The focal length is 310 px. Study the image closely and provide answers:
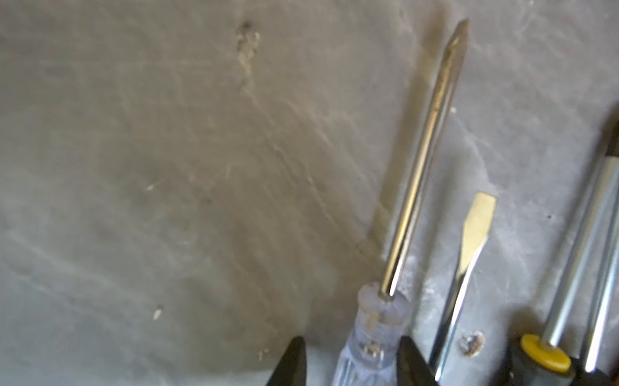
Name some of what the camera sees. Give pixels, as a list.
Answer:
- clear-handled screwdriver (361, 379)

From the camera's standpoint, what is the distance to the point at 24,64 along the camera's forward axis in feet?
0.243

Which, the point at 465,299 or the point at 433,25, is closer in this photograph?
the point at 433,25

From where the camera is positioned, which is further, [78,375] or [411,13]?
[78,375]

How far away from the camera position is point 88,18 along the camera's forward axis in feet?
0.235

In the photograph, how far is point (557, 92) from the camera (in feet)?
0.263

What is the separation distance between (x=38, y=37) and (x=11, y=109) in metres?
0.016

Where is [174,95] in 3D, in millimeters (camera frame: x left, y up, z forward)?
(31, 22, 77)

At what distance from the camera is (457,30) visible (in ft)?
0.245

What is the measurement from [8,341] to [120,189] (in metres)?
0.051

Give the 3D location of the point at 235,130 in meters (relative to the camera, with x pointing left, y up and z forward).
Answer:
(0.018, 0.015, 0.080)

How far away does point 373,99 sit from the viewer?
0.259 feet

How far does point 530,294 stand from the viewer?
0.330 ft

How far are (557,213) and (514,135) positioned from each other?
3.2 cm

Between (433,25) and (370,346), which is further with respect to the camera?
(370,346)

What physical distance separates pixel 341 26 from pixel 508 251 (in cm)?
8.3

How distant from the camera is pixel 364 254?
0.302ft

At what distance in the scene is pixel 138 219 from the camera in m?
0.086
